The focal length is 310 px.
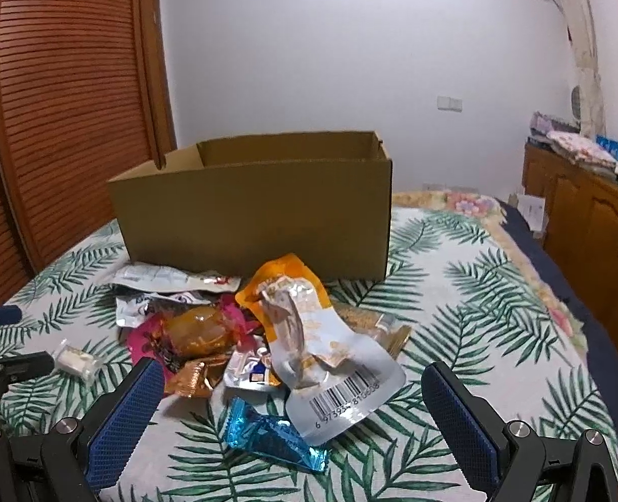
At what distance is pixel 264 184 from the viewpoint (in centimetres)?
27.6

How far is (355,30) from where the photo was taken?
1613 millimetres

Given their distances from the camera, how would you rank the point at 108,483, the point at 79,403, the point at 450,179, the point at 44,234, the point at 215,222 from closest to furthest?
the point at 108,483
the point at 79,403
the point at 215,222
the point at 44,234
the point at 450,179

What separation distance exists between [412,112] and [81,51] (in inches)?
72.98

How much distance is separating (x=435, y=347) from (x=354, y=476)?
12.5cm

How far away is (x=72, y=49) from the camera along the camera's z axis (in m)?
0.641

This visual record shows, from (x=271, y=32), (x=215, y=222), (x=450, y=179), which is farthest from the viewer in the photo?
(x=450, y=179)

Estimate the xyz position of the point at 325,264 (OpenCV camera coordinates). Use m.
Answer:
(0.016, 0.014, 0.311)

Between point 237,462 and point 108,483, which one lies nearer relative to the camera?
point 108,483

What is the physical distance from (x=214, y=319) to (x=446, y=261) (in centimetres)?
26.6

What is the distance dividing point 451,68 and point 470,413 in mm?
2170

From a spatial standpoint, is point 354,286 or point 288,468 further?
point 354,286

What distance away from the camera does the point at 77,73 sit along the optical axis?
2.291 feet

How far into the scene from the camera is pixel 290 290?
0.759 feet

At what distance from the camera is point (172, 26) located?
171.0cm

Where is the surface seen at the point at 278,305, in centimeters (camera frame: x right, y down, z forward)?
(-2.3, 4.1, 22.9)

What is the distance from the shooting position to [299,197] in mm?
278

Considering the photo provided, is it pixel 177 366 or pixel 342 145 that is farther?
pixel 342 145

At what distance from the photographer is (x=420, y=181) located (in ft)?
6.692

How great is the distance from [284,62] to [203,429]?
6.982 ft

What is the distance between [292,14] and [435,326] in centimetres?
213.2

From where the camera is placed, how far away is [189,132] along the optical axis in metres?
2.134

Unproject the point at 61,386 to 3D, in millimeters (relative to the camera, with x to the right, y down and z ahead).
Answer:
(-213, 114, 185)
